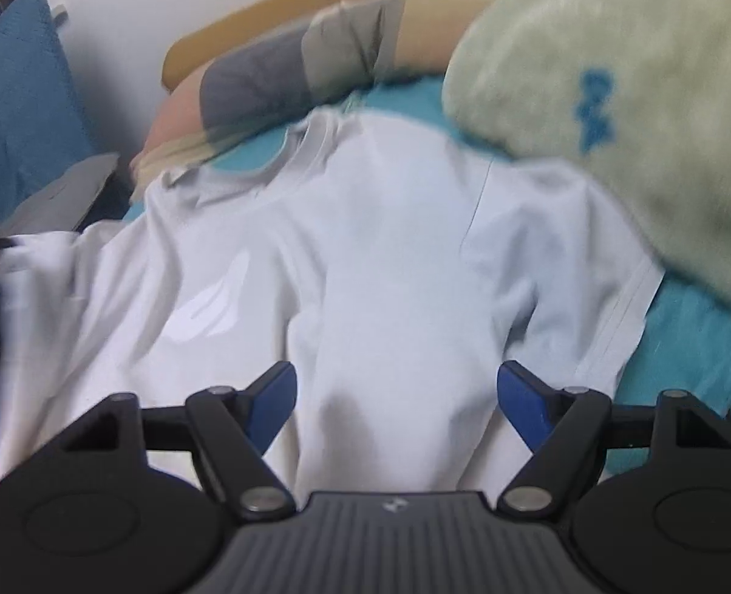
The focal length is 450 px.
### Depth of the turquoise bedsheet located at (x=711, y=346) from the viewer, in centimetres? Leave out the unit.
19

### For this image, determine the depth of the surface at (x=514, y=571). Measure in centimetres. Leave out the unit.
4

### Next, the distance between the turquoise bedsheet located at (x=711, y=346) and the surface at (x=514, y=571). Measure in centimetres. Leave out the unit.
22

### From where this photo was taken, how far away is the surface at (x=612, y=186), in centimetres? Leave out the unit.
23

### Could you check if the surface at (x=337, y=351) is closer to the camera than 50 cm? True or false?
true

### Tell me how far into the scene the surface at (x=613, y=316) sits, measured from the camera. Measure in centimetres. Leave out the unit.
19

